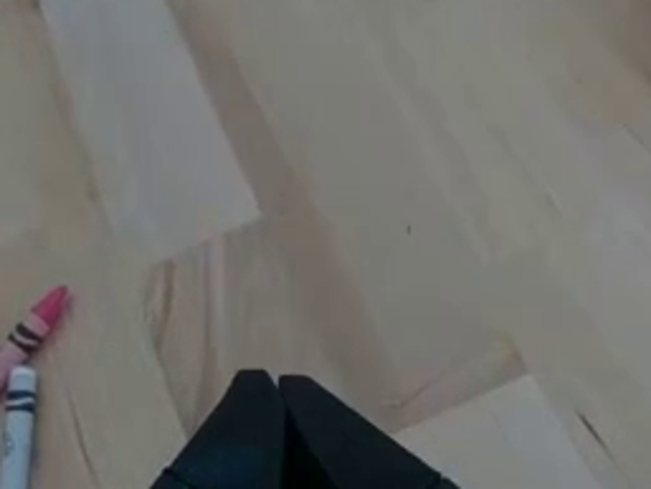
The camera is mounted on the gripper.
So how far away from us is the point at <497, 345> in this picture?
A: 46 centimeters
B: 92 centimeters
C: 23 centimeters
D: 185 centimeters

C

Depth reading at the point at <452, 358>?
A: 23 centimeters
B: 16 centimeters

A

What's the distance to the point at <153, 209> from the camera position?
A: 27 centimeters
B: 40 centimeters
C: 90 centimeters
D: 60 centimeters

A

Compute the depth of the point at <178, 279> in camera coordinates.
A: 17 centimeters
B: 54 centimeters
C: 37 centimeters
D: 25 centimeters

D

Which of the point at <376, 1> or the point at <348, 459> is the shorter distance from the camera?
A: the point at <376, 1>
B: the point at <348, 459>

B

Find the real distance, not the image one, between the point at <153, 209> and the point at <376, 1>.
A: 11 centimeters
B: 21 centimeters

A

The point at <477, 310> is how far from the camera?
A: 15 centimeters
B: 38 centimeters
C: 23 centimeters

C

